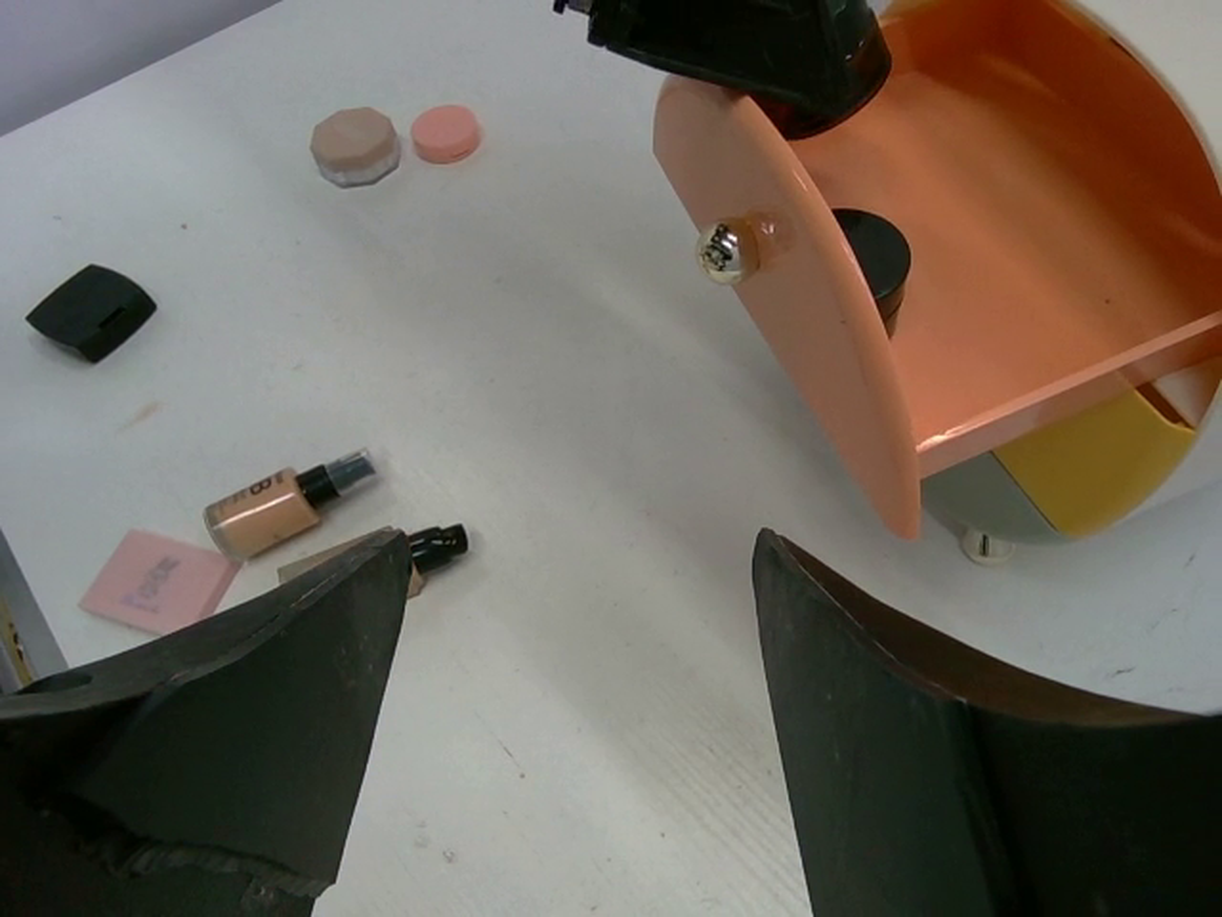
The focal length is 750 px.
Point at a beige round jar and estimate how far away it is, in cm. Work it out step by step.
Location: (356, 146)
Opposite edges: (317, 166), (394, 128)
Size in pixels = √((394 − 317)² + (166 − 128)²) = 86 px
True size ≈ 6.8 cm
Depth = focal length × true size ÷ size in pixels = 750 × 6.8 ÷ 86 = 59.3 cm
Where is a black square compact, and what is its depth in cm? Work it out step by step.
Location: (92, 310)
Opposite edges: (59, 346), (127, 278)
Size in pixels = √((127 − 59)² + (346 − 278)²) = 96 px
True size ≈ 6.6 cm
Depth = focal length × true size ÷ size in pixels = 750 × 6.6 ÷ 96 = 51.6 cm
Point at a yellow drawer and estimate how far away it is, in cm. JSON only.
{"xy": [1098, 459], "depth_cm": 27.2}
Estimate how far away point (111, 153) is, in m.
0.655
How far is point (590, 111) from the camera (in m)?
0.630
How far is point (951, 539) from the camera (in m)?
0.411
